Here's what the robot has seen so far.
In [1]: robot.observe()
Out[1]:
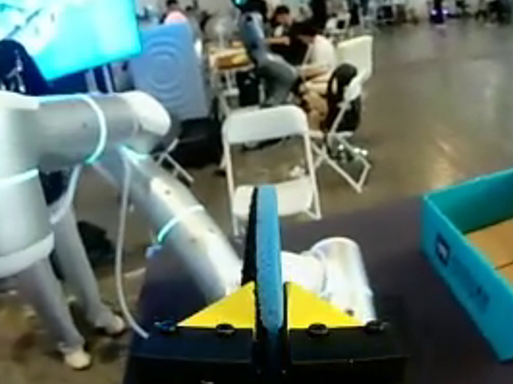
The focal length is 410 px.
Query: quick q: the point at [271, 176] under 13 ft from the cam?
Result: yes
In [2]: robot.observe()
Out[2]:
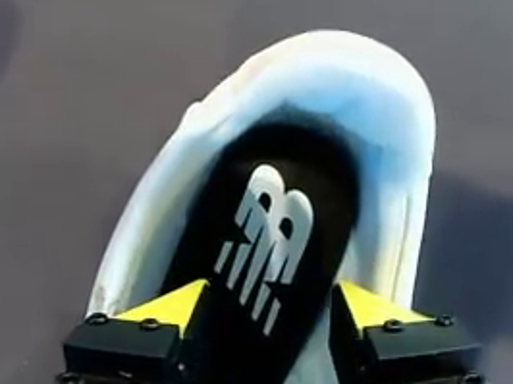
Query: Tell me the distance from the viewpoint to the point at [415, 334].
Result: 0.3 ft
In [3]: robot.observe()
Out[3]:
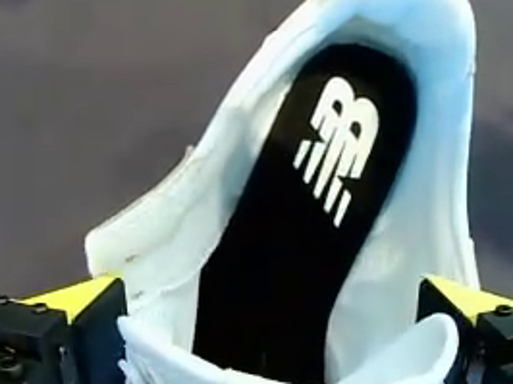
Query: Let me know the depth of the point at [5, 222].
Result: 0.6 ft
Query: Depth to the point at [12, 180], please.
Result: 0.6 ft
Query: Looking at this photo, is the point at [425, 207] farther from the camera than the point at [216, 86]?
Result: no
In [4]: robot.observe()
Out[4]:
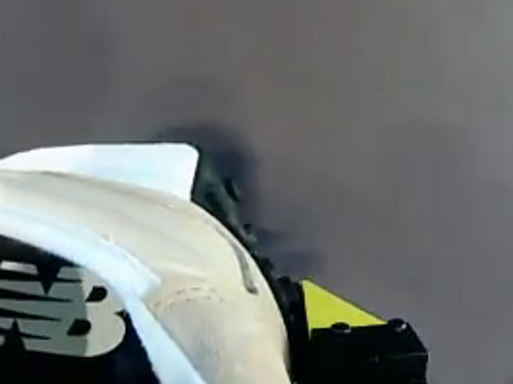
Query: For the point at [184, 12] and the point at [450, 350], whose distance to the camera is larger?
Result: the point at [450, 350]
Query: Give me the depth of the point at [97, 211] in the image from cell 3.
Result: 0.7 ft
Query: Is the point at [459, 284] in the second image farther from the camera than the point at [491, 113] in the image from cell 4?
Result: no
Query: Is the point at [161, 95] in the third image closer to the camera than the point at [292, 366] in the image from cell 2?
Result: no
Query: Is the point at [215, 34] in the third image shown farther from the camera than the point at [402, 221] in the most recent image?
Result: no
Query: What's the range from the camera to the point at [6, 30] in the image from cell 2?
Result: 0.6 ft
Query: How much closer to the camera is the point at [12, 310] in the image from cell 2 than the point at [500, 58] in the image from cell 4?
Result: 0.3 ft
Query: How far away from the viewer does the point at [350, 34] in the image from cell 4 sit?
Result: 0.8 ft
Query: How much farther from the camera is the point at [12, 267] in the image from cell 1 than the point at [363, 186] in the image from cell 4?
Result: 0.4 ft
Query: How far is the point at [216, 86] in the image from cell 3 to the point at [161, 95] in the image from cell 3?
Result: 0.1 ft
